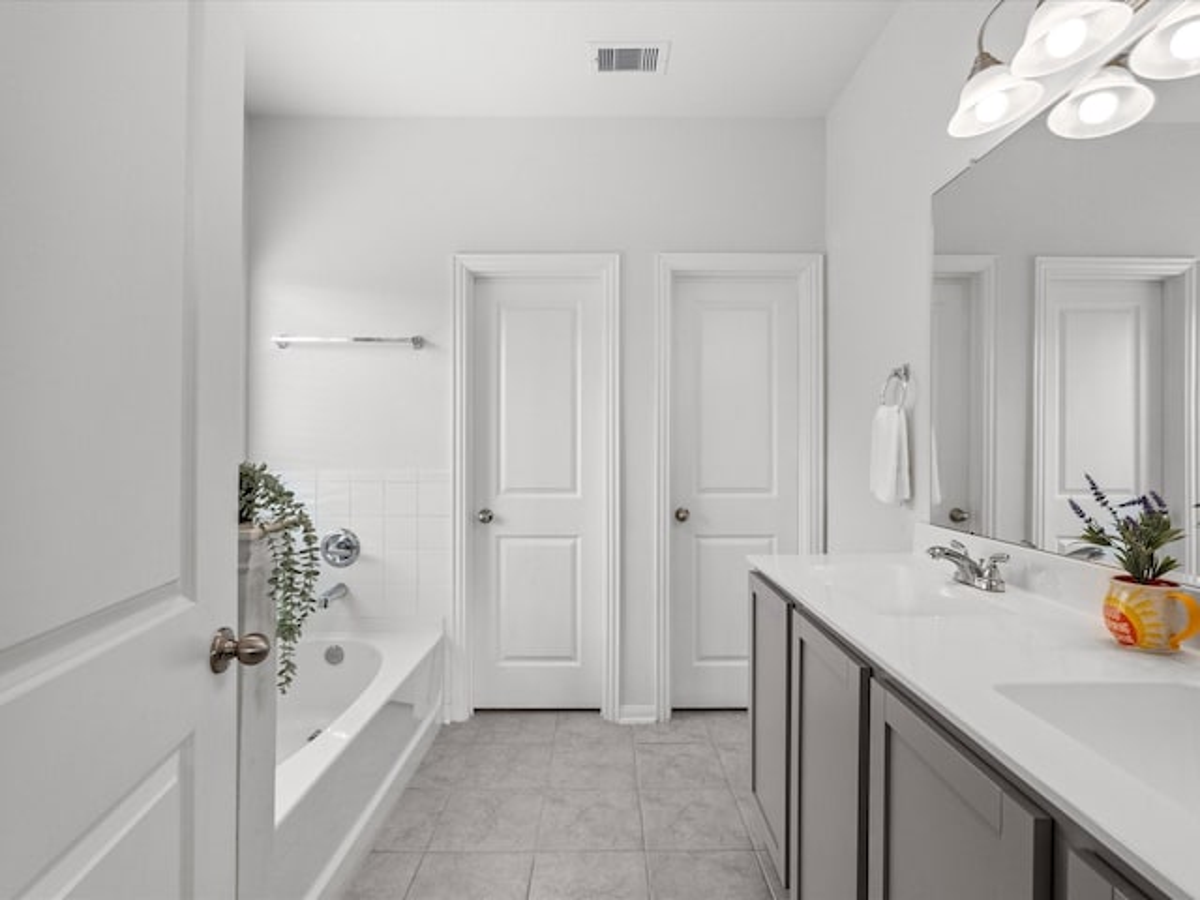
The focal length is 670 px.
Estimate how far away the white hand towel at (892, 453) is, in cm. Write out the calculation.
Edges: (887, 404), (890, 504)
Real size ≈ 30.9 cm
Apparent size = √((890 - 887)² + (504 - 404)²) = 100 px
Depth = focal length × real size / apparent size = 670 × 30.9 / 100 = 207.0 cm
